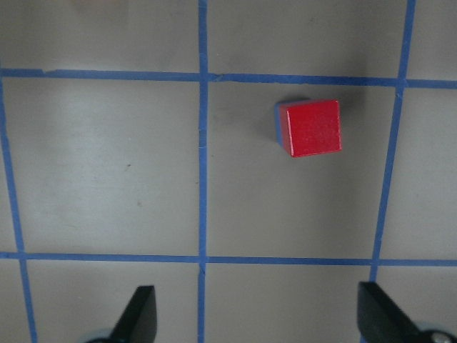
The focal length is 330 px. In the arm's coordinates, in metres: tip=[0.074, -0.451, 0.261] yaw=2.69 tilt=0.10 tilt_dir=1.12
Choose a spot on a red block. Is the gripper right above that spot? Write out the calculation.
Red block: at (311, 127)
Spot straight below the gripper: (239, 176)
Gap right in the image ≈ 0.067 m
Gap up in the image ≈ 0.067 m
Image right, in the arm's axes = (cos(yaw), sin(yaw)) = (cos(2.69), sin(2.69)) = (-0.900, 0.436)
Image up, in the arm's axes = (-sin(yaw), cos(yaw)) = (-0.436, -0.900)
Move = gap right · image right + gap up · image up = 0.067 · (-0.900, 0.436) + 0.067 · (-0.436, -0.900) = (-0.090, -0.031) m
Goal = tip + move = (0.074, -0.451) + (-0.090, -0.031) = (-0.016, -0.482) m
Length of the move = √((-0.090)² + (-0.031)²) = 0.095 m
Lined up (within 0.02 m)? 0.095 ≥ 0.02, so no
